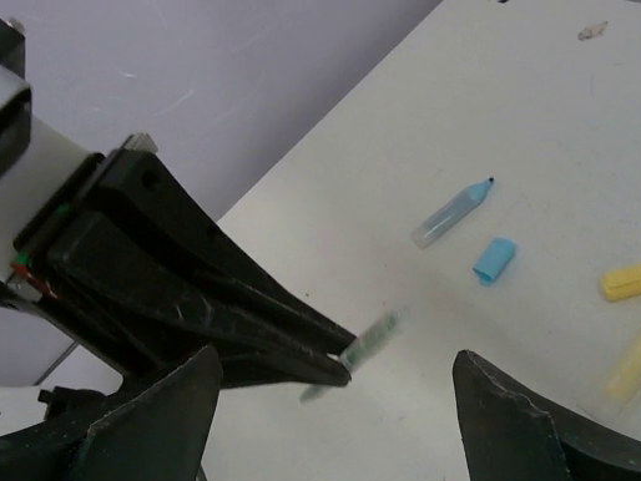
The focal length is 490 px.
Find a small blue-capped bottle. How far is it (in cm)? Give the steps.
Location: (472, 196)
Endpoints: (415, 242), (492, 179)
Size in the image = sqrt((492 - 415)**2 + (242 - 179)**2) = 99 px
Real size ~ 10.3 cm
Depth = focal length * real size / size in the image = 490 * 10.3 / 99 = 51.0 cm
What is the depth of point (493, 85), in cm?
58.2
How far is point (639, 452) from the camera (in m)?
0.075
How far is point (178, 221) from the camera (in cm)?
19.2
